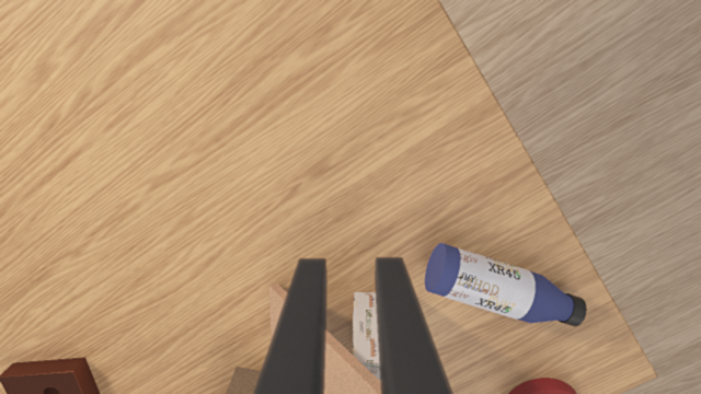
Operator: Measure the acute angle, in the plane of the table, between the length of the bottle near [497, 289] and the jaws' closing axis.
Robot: around 19°
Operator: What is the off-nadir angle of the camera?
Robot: around 21°
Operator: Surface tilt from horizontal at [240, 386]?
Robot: around 90°
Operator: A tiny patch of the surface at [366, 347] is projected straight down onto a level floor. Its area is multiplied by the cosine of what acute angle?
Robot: around 90°
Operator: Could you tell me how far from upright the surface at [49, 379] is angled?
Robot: around 88°
